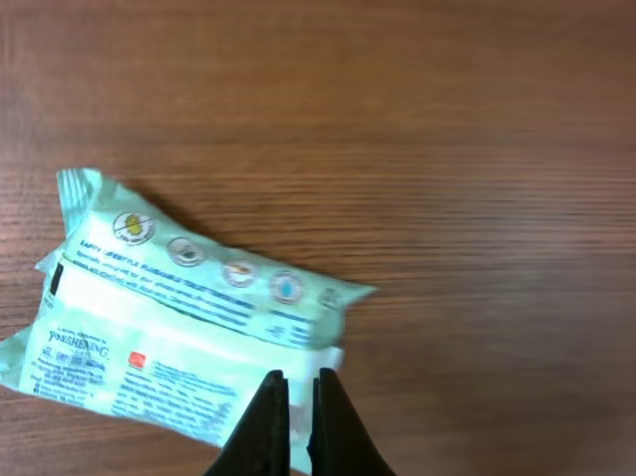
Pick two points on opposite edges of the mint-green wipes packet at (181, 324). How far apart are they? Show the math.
Physical size: about 7.1 cm
Edges: (141, 420), (216, 242)
Size in pixels = sqrt((216 - 141)^2 + (420 - 242)^2) = 193 px
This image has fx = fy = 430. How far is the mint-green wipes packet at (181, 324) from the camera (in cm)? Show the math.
Depth = focal length * physical size / size in pixels = 430 * 7.1 / 193 = 15.8 cm
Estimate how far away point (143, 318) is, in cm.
14.8
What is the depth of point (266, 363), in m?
0.155
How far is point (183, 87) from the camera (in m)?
0.177
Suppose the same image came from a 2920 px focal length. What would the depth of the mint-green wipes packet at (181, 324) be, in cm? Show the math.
Depth = focal length * physical size / size in pixels = 2920 * 7.1 / 193 = 107.4 cm
